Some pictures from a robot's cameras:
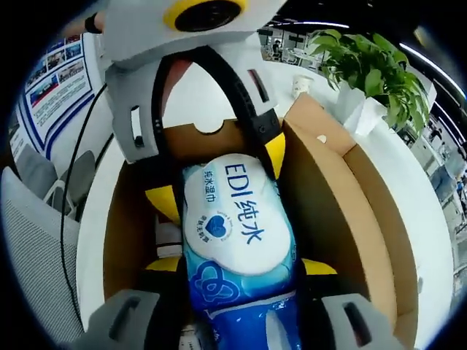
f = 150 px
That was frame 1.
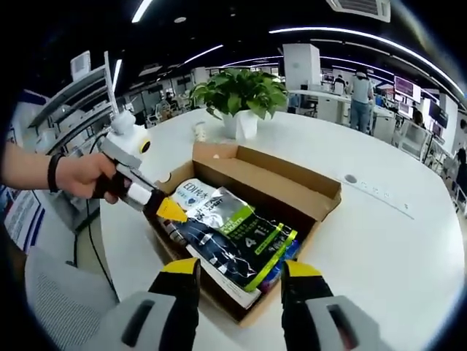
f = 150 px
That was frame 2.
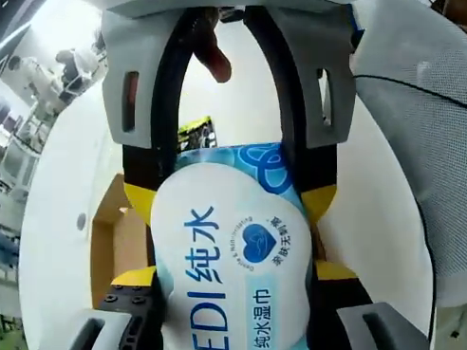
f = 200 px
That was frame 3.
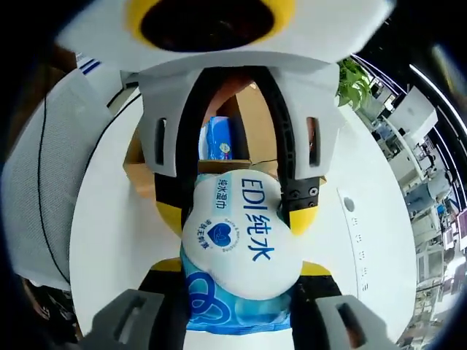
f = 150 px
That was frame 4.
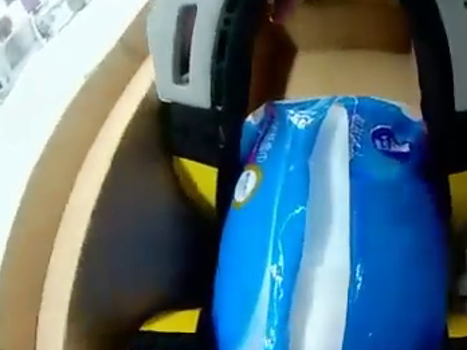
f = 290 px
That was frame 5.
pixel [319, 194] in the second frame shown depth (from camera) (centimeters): 30
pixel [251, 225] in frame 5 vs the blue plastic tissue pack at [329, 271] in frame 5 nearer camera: blue plastic tissue pack at [329, 271] in frame 5
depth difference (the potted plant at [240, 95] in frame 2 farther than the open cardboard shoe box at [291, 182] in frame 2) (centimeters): 14
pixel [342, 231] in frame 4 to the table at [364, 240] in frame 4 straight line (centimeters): 9
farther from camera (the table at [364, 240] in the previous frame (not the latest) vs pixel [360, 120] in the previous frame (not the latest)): pixel [360, 120] in the previous frame (not the latest)
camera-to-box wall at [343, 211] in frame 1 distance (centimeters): 8
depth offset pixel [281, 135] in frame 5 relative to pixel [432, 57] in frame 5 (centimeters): 5
